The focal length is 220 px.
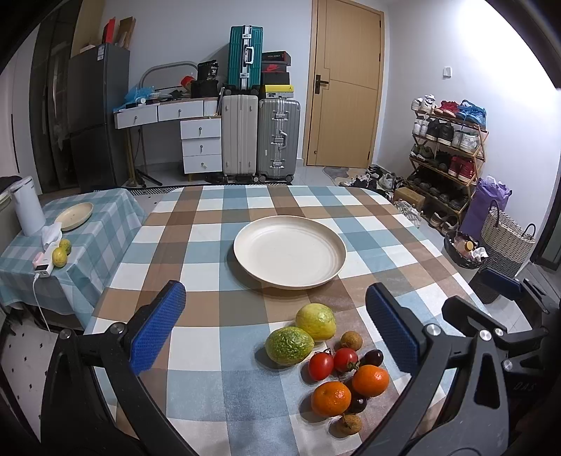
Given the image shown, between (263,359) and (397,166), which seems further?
(397,166)

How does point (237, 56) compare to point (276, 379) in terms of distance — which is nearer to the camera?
point (276, 379)

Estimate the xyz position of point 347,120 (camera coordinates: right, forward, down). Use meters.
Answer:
(0.829, 2.188, -1.133)

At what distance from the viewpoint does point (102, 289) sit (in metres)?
0.50

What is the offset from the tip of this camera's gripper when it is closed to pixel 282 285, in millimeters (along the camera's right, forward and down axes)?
(10, 155, 54)

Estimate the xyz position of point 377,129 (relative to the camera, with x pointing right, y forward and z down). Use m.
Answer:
(1.253, 2.267, -1.106)

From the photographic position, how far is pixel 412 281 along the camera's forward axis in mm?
322

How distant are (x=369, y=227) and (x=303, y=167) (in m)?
1.97

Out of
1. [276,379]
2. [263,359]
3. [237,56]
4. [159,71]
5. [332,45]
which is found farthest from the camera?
[332,45]

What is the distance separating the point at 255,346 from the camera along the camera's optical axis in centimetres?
22.7

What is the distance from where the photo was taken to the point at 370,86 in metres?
1.99

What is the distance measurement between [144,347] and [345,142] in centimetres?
260.9

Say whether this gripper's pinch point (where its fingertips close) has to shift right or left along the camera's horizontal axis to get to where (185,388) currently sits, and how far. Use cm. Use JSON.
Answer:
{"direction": "left", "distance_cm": 9.7}

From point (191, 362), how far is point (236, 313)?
0.09m

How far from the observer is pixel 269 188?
0.64 metres

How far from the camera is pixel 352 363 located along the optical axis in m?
0.19

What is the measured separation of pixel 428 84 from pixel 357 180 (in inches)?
51.01

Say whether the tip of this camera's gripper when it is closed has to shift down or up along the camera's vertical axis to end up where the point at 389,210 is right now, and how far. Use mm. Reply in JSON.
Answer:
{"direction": "up", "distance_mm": 60}

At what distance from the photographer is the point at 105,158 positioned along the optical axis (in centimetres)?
139.4

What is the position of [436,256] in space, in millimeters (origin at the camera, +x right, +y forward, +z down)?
(367, 383, 85)

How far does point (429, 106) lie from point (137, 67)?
2.69m

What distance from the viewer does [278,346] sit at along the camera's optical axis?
191 mm

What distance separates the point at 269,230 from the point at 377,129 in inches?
98.14

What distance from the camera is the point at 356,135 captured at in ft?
7.55

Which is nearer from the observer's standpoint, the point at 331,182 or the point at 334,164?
the point at 331,182

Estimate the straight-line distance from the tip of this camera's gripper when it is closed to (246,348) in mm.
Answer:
155

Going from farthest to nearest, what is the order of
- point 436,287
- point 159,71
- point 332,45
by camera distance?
point 332,45 > point 159,71 > point 436,287
